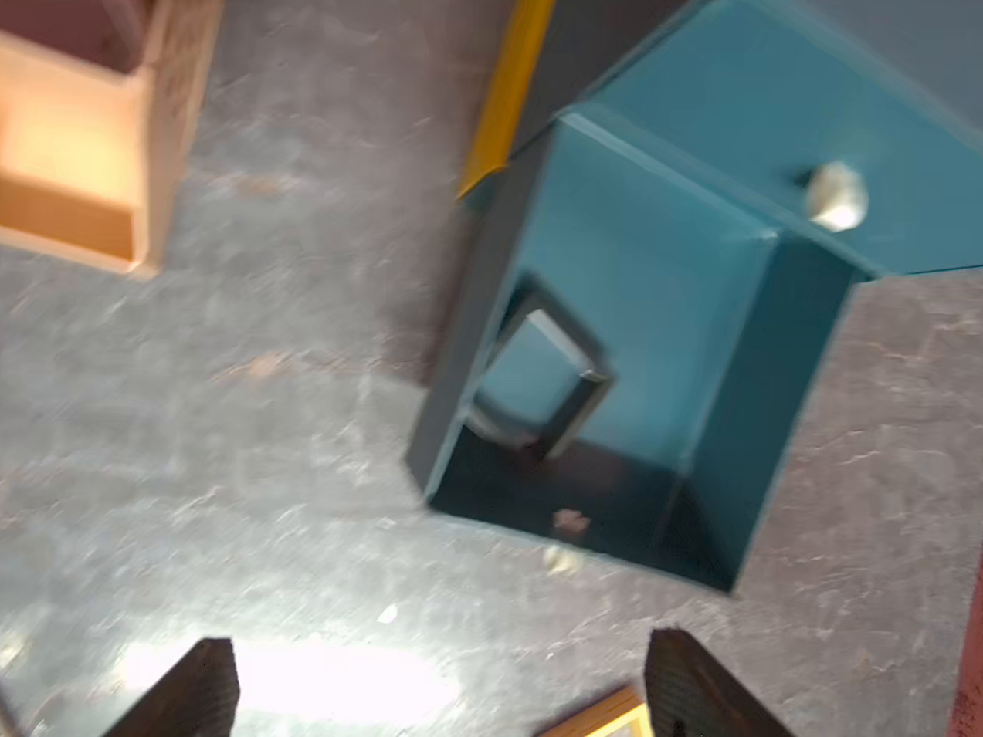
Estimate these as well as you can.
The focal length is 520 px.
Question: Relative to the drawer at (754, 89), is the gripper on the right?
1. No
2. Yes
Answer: 1

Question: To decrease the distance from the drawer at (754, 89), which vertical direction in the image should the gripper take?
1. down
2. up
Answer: 2

